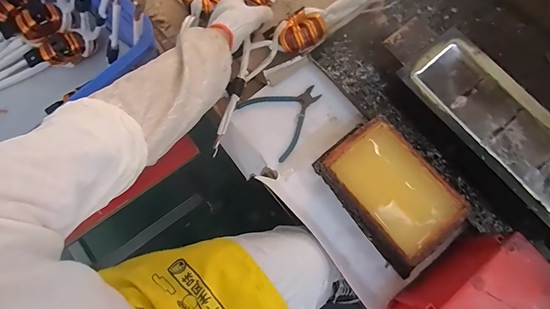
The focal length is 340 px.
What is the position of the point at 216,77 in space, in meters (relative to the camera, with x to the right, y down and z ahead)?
(-0.079, -0.104, 0.462)

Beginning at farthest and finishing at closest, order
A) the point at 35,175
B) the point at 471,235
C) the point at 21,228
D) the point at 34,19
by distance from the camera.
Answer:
1. the point at 34,19
2. the point at 471,235
3. the point at 35,175
4. the point at 21,228

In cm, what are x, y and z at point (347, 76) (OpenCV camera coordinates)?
(13.6, -14.5, 63.7)

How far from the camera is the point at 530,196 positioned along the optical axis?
0.51 m

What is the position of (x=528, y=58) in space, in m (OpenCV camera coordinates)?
(0.485, -0.185, 0.656)

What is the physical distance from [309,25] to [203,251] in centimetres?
41.8

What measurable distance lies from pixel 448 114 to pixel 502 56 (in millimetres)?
246

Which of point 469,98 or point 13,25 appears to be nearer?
point 469,98

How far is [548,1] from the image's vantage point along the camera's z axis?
71.2 centimetres

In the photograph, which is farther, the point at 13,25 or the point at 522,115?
the point at 13,25

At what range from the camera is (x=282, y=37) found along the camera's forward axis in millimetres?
618

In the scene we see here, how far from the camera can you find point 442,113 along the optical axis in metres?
0.53

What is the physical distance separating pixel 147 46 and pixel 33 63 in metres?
0.29

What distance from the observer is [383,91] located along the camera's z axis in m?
0.63

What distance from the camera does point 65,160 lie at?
267mm

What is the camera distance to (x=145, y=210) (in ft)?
3.69

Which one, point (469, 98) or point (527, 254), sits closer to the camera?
point (527, 254)

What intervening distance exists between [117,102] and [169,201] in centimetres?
85.3

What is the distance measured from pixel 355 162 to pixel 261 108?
0.19 metres

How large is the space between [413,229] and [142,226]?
905 millimetres

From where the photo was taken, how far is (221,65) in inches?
18.66

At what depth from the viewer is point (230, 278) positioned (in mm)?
494

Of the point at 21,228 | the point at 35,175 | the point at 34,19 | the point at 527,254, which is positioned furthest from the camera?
the point at 34,19
